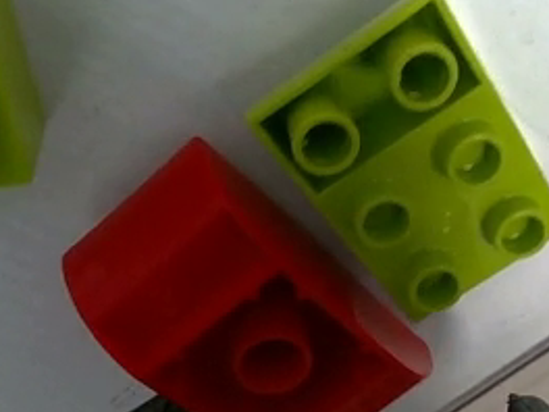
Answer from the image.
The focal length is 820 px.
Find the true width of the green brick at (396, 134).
roughly 31 millimeters
